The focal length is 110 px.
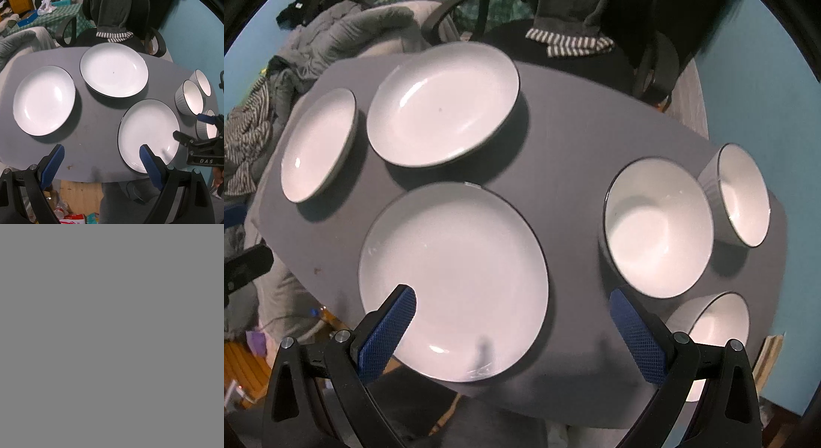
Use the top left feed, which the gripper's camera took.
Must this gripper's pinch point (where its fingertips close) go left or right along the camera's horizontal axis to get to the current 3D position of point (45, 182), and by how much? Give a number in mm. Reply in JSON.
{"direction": "left", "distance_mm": 37}

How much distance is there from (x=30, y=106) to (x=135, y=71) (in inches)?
11.39

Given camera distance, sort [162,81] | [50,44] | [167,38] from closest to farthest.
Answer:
[162,81] < [167,38] < [50,44]

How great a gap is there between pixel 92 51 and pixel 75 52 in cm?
6.1

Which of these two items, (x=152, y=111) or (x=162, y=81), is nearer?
(x=152, y=111)

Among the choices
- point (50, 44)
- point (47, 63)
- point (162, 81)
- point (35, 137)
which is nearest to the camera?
point (35, 137)

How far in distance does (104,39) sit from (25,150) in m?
0.702

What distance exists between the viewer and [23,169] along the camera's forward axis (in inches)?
6.62

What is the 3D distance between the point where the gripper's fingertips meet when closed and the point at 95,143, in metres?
0.097

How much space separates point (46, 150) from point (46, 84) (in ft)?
0.532

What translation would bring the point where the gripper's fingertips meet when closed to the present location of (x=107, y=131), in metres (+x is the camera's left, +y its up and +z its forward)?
(-0.005, -0.002, 0.101)

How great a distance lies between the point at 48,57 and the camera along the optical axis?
0.245m

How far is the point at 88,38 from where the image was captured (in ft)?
1.792

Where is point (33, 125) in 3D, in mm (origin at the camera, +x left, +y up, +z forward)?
(178, -30, 191)

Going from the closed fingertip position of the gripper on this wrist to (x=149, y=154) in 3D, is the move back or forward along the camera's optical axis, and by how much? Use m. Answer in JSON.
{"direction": "back", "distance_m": 0.037}

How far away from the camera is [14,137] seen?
0.595 ft

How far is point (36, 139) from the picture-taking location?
0.196 meters

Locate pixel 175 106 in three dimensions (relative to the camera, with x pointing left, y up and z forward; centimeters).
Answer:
(-19.4, 1.8, 27.8)

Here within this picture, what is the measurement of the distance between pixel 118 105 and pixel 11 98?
0.305 m

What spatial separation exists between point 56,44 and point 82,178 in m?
1.422

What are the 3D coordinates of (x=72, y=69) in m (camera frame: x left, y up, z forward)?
(0.102, 0.114, 0.248)

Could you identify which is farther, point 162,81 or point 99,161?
point 162,81

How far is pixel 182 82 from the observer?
1.006 feet

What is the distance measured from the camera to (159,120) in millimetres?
255

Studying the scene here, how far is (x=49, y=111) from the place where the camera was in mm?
213

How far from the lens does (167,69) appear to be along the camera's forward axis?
1.004ft

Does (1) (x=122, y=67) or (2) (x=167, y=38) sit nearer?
(1) (x=122, y=67)
